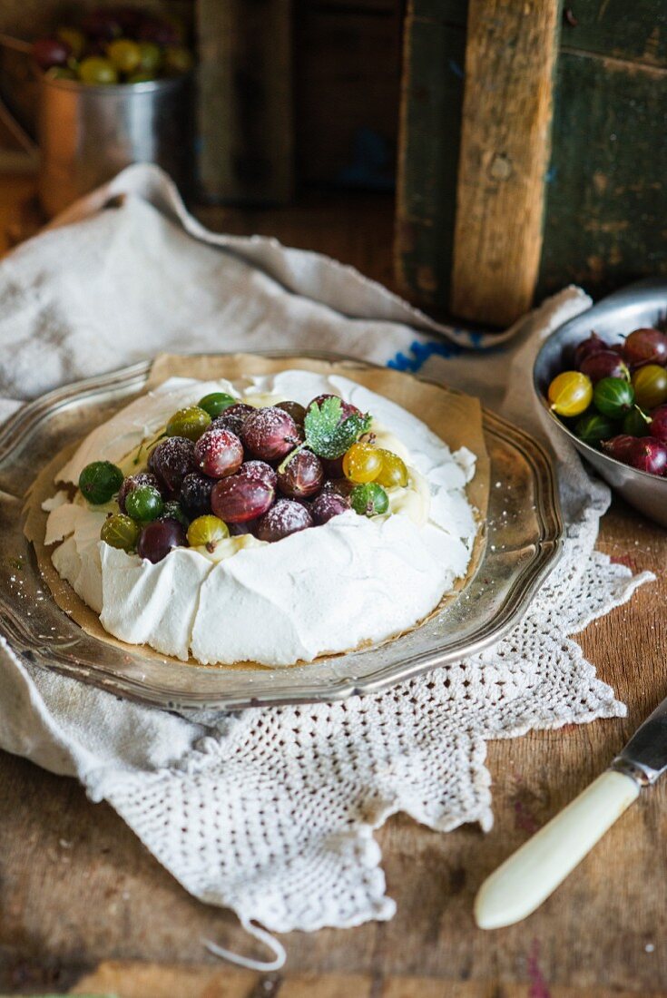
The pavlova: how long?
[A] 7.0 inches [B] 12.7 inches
A

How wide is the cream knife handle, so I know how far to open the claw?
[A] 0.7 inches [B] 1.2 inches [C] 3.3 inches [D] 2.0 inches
A

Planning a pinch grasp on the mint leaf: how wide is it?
1.0 inches

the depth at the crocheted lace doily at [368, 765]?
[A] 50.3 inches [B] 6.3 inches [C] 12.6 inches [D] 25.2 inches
D

